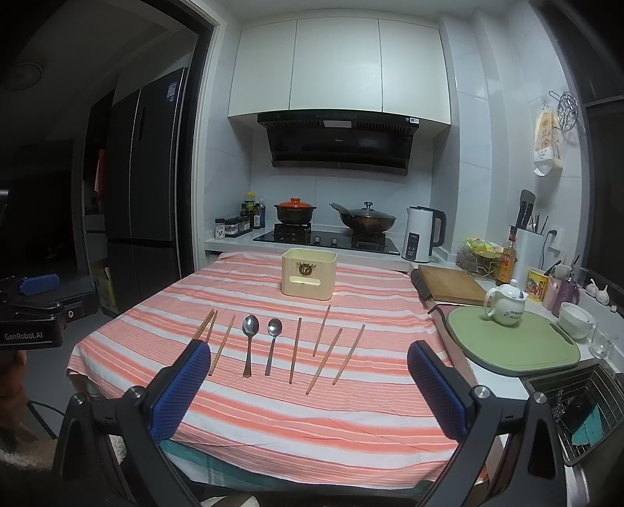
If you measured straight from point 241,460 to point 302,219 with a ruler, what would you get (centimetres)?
122.7cm.

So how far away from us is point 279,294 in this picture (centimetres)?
76.0cm.

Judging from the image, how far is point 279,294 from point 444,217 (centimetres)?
76.7cm.

